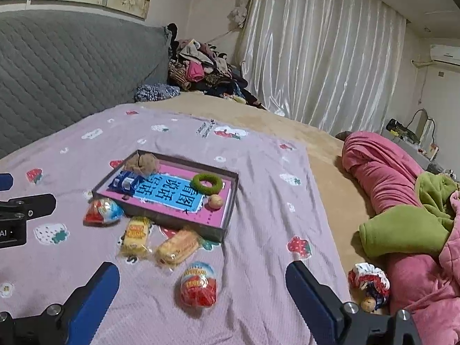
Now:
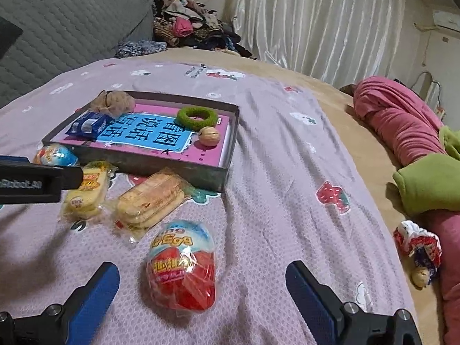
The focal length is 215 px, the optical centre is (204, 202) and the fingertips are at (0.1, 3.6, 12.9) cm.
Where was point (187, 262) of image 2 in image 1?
[203, 282]
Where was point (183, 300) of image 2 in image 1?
[200, 301]
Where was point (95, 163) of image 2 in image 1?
[139, 218]
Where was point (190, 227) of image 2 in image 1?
[204, 265]
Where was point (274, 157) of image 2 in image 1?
[260, 218]
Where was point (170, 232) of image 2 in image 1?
[194, 268]
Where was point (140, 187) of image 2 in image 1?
[173, 239]
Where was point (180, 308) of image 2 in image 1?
[199, 305]
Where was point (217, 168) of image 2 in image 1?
[219, 228]
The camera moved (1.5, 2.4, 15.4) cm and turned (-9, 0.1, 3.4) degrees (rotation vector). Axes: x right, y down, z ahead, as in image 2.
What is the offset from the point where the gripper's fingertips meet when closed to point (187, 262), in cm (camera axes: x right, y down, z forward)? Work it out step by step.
Same point in image 1: (203, 282)
Lens distortion: too large to triangulate
Estimated depth ~ 13.6 cm
Right of the camera = (x - centre x) * depth / focal length = (187 - 204) * 13.6 / 215 = -1.1 cm
Down from the camera = (y - centre y) * depth / focal length = (262 - 202) * 13.6 / 215 = 3.8 cm
From the fingertips = (right, down, depth) - fingertips = (-1.1, 3.8, 13.6) - (0.1, 3.6, 12.9) = (-1.2, 0.2, 0.7) cm
Between the fingers? maybe
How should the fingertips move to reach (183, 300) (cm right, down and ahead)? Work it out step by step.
Same point in image 1: (200, 301)
Lens distortion: too large to triangulate
Estimated depth ~ 12.8 cm
Right of the camera ~ -1.4 cm
Down from the camera ~ 6.3 cm
From the fingertips = (right, down, depth) - fingertips = (-1.4, 6.3, 12.8) - (0.1, 3.6, 12.9) = (-1.5, 2.7, -0.1) cm
Between the fingers? no
